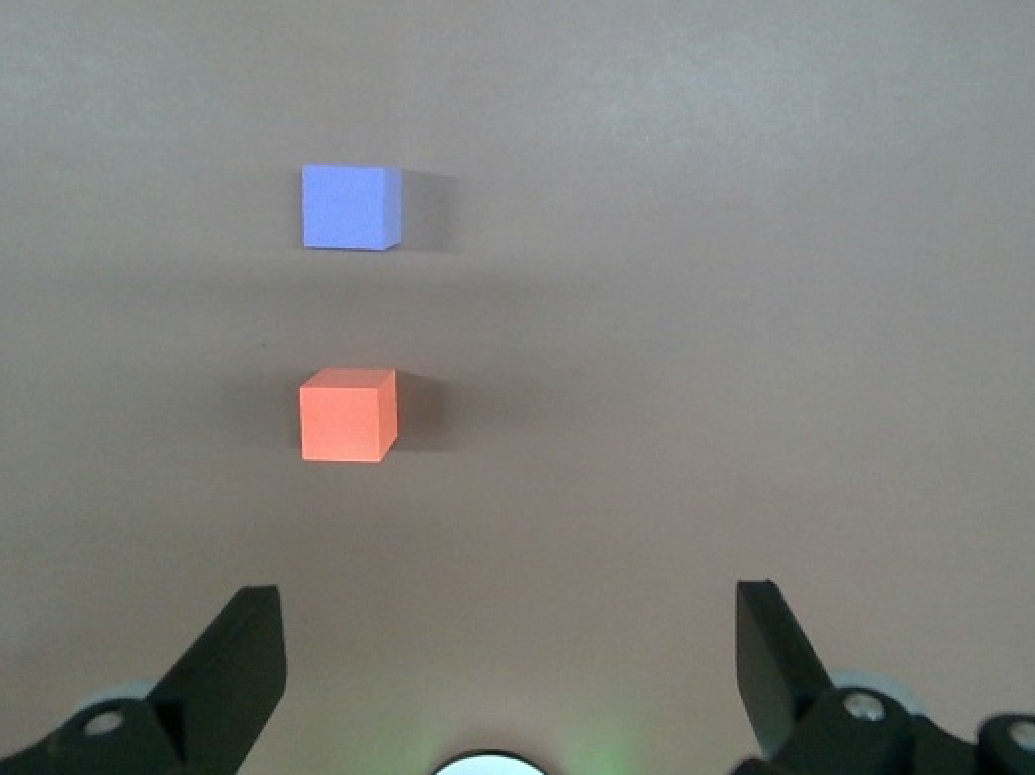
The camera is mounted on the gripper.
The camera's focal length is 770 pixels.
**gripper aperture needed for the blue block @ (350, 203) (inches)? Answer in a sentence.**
The blue block @ (350, 203) measures 2.8 inches across.

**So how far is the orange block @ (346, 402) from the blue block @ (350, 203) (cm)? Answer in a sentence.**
Measured point to point, the orange block @ (346, 402) and the blue block @ (350, 203) are 15.3 centimeters apart.

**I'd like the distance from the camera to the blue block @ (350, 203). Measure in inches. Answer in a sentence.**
Looking through the camera, the blue block @ (350, 203) is about 22.0 inches away.

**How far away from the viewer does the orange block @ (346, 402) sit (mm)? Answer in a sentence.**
In this image, the depth of the orange block @ (346, 402) is roughly 594 millimeters.

